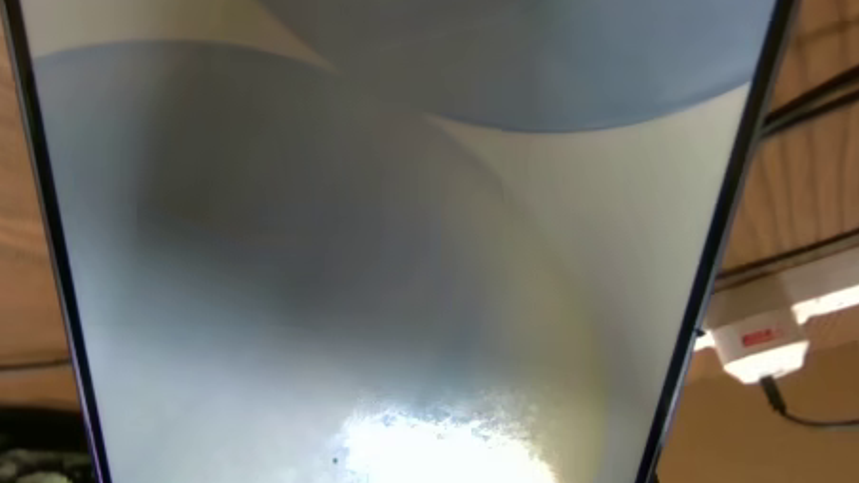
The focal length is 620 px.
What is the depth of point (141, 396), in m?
0.075
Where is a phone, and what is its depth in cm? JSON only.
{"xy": [390, 160], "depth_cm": 6.3}
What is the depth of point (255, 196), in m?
0.065
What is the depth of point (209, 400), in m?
0.075
